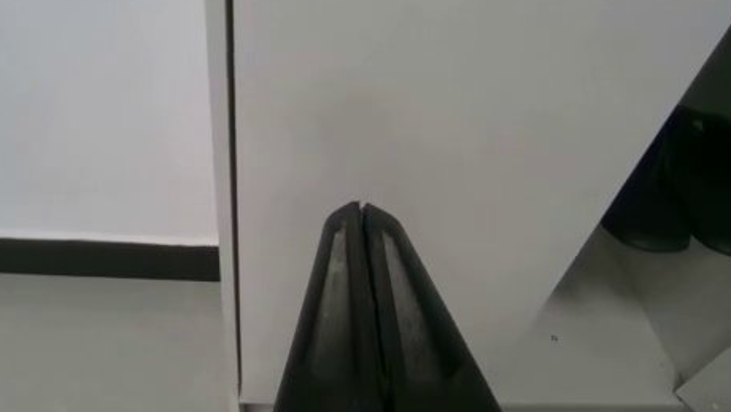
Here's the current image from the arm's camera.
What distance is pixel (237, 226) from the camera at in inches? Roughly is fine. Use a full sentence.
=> The camera sees pixel (237, 226) at a depth of 11 inches.
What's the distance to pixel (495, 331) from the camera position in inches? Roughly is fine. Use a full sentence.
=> The camera sees pixel (495, 331) at a depth of 16 inches.
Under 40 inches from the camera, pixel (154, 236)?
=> yes
